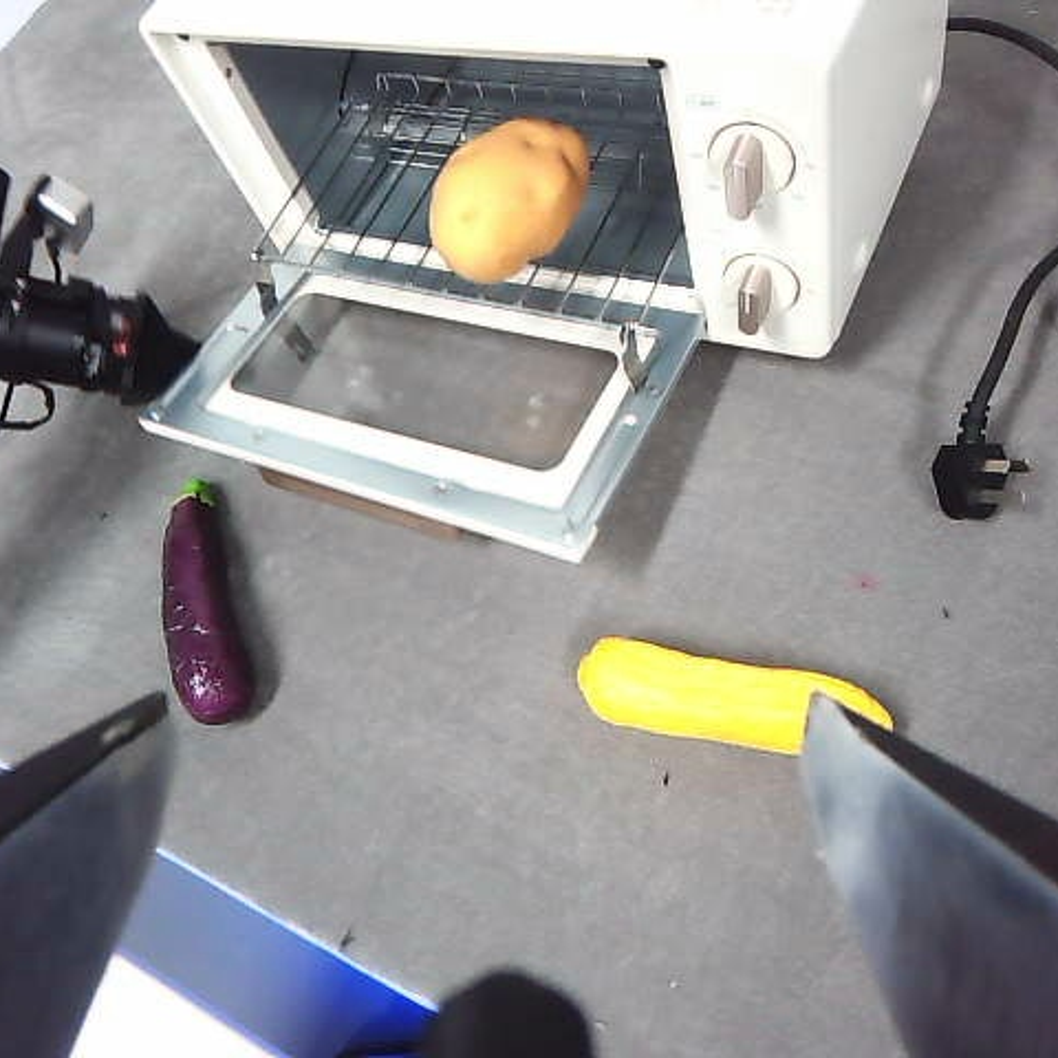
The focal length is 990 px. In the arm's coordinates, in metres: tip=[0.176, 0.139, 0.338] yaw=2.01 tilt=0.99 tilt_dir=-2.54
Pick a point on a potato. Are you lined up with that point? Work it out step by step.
Potato: at (510, 192)
Spot straight below the gripper: (674, 1050)
Offset right in the picture ≈ -0.030 m
Offset up in the picture ≈ 0.333 m
Picture right, in the arm's axes = (cos(yaw), sin(yaw)) = (cos(2.01), sin(2.01)) = (-0.425, 0.905)
Picture up, in the arm's axes = (-sin(yaw), cos(yaw)) = (-0.905, -0.425)
Move = offset right · picture right + offset up · picture up = -0.030 · (-0.425, 0.905) + 0.333 · (-0.905, -0.425) = (-0.289, -0.169) m
New position = tip + move = (0.176, 0.139) + (-0.289, -0.169) = (-0.113, -0.030) m
Length of the move = √((-0.289)² + (-0.169)²) = 0.335 m
Lined up (within 0.02 m)? 0.335 ≥ 0.02, so no
